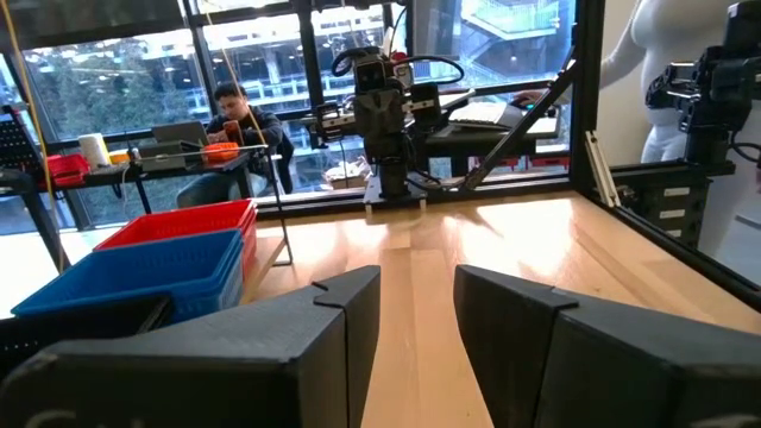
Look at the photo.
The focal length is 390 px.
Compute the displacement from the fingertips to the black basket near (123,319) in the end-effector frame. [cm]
left by 23.6, down by 13.9 and forward by 18.3

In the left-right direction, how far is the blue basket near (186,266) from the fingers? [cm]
left by 24.1

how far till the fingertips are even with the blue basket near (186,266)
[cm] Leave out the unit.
30.3

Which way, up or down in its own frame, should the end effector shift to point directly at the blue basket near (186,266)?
down

